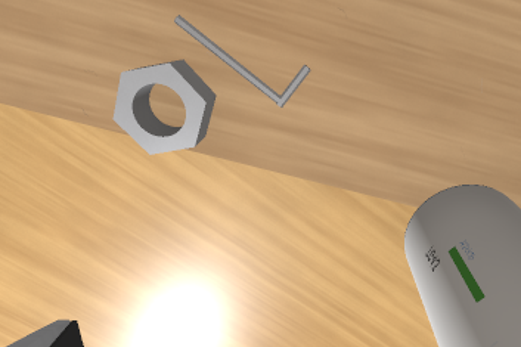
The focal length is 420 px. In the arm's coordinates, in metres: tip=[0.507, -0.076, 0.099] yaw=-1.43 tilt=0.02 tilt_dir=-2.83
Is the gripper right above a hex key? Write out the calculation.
Hex key: at (242, 68)
Where the gripper would land: (320, 154)
Error right in the picture ~ -0.037 m
Error up in the picture ~ 0.044 m
Picture right, in the arm's axes = (cos(yaw), sin(yaw)) = (cos(-1.43), sin(-1.43)) = (0.140, -0.990)
Picture up, in the arm's axes = (-sin(yaw), cos(yaw)) = (0.990, 0.140)
Move = error right * picture right + error up * picture up = -0.037 * (0.140, -0.990) + 0.044 * (0.990, 0.140) = (0.038, 0.043) m
New position = tip + move = (0.507, -0.076) + (0.038, 0.043) = (0.545, -0.033) m
Distance to move = sqrt(0.038**2 + 0.043**2) = 0.057 m
Lined up (within 0.02 m)? 0.057 >= 0.02, so no
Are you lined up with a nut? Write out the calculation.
Nut: at (143, 117)
Where the gripper would land: (320, 154)
Error right in the picture ~ -0.085 m
Error up in the picture ~ 0.022 m
Picture right, in the arm's axes = (cos(yaw), sin(yaw)) = (cos(-1.43), sin(-1.43)) = (0.140, -0.990)
Picture up, in the arm's axes = (-sin(yaw), cos(yaw)) = (0.990, 0.140)
Move = error right * picture right + error up * picture up = -0.085 * (0.140, -0.990) + 0.022 * (0.990, 0.140) = (0.010, 0.087) m
New position = tip + move = (0.507, -0.076) + (0.010, 0.087) = (0.517, 0.011) m
Distance to move = sqrt(0.010**2 + 0.087**2) = 0.088 m
Lined up (within 0.02 m)? 0.088 >= 0.02, so no
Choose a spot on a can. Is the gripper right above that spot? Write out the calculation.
Can: at (514, 332)
Where the gripper would land: (320, 154)
Error right in the picture ~ 0.059 m
Error up in the picture ~ -0.023 m
Picture right, in the arm's axes = (cos(yaw), sin(yaw)) = (cos(-1.43), sin(-1.43)) = (0.140, -0.990)
Picture up, in the arm's axes = (-sin(yaw), cos(yaw)) = (0.990, 0.140)
Move = error right * picture right + error up * picture up = 0.059 * (0.140, -0.990) + (-0.023) * (0.990, 0.140) = (-0.015, -0.062) m
New position = tip + move = (0.507, -0.076) + (-0.015, -0.062) = (0.492, -0.138) m
Distance to move = sqrt((-0.015)**2 + (-0.062)**2) = 0.064 m
Lined up (within 0.02 m)? 0.064 >= 0.02, so no
